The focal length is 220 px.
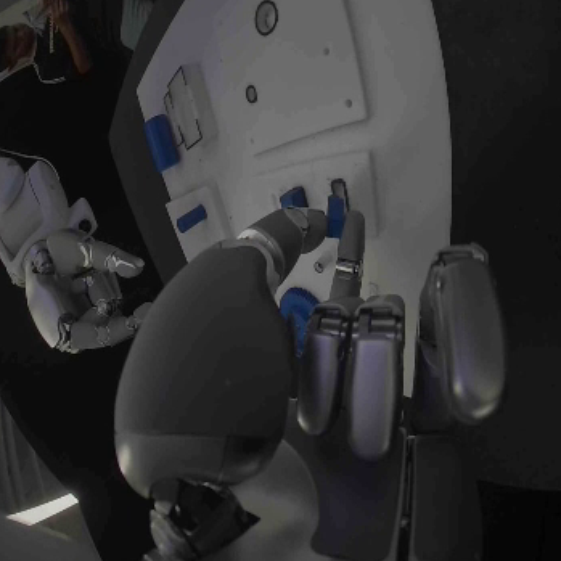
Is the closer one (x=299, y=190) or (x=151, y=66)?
(x=299, y=190)

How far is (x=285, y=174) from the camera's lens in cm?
16.5

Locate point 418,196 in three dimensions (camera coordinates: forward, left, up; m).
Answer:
(0.118, -0.088, 0.043)

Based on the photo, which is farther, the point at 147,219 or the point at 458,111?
the point at 147,219

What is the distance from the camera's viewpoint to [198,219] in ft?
0.813

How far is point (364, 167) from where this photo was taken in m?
0.126

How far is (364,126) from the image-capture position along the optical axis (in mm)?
120

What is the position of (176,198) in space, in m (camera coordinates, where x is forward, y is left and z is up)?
(0.312, 0.165, 0.102)

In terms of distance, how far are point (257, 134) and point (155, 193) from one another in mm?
308

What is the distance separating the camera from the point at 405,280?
15.0 centimetres

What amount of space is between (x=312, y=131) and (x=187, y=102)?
140 mm

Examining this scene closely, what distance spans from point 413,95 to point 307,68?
2.66 inches

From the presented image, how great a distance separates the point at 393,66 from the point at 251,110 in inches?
4.30

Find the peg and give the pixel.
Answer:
(335, 219)

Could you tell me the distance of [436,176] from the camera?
0.105m

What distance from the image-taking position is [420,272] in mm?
140

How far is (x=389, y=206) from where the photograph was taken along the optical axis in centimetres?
13.4

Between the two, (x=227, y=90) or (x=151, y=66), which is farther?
(x=151, y=66)
